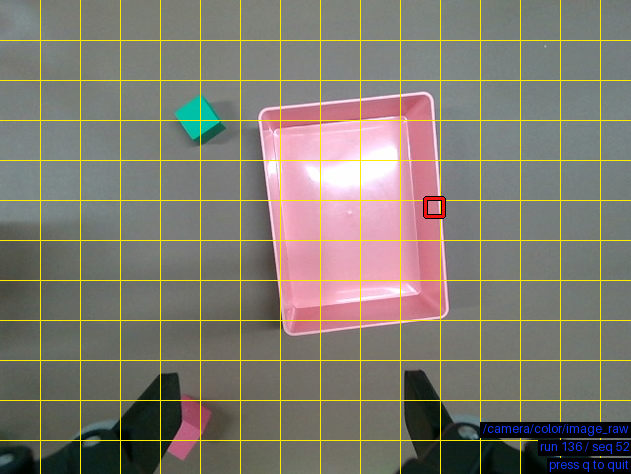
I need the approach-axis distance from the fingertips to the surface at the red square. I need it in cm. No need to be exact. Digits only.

40

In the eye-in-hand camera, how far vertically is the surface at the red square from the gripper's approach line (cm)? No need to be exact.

6 up

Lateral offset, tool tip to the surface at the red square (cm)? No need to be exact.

18 to the right

